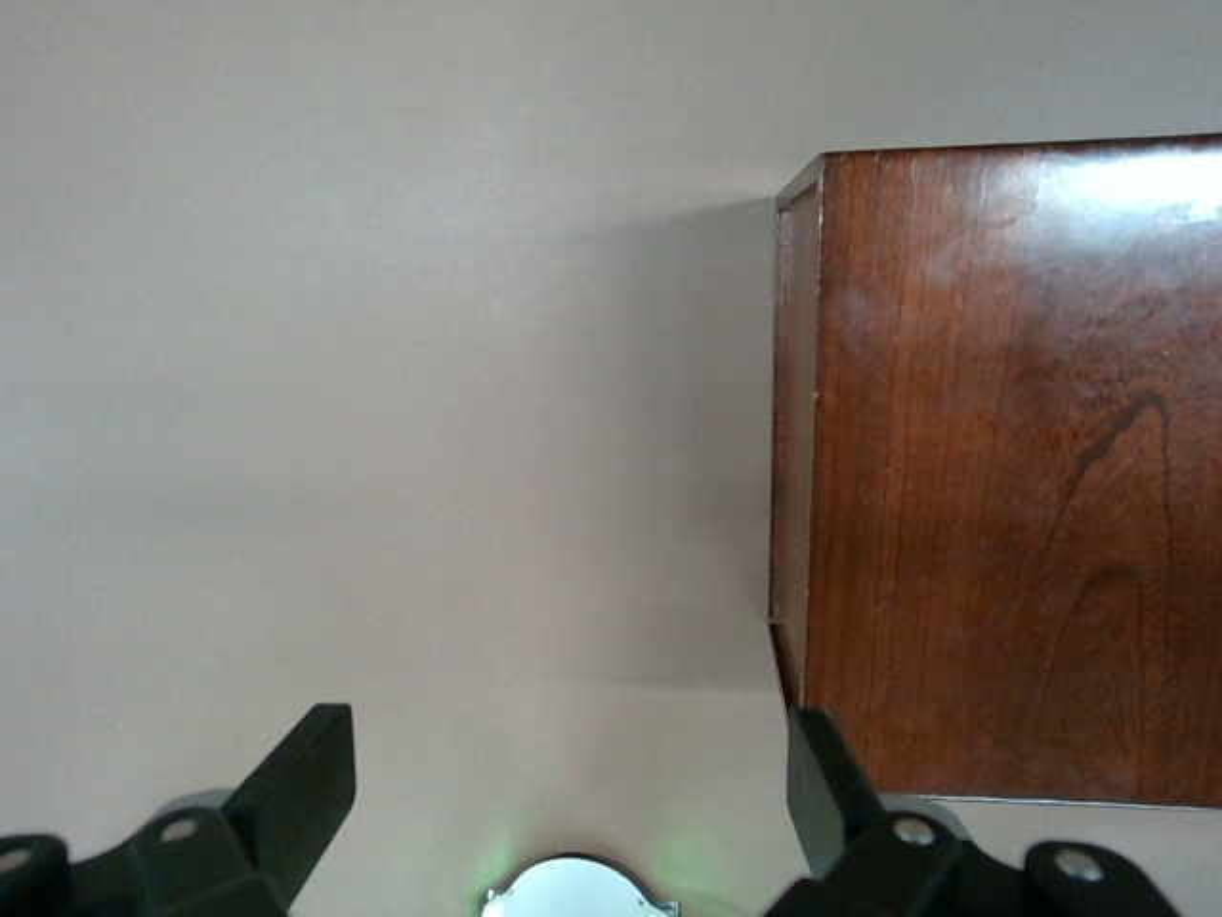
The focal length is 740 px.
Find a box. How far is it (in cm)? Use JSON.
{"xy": [1012, 480], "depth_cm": 36.5}
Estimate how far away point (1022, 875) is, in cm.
10.1
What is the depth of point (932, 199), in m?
0.338
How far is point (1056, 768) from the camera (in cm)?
40.2
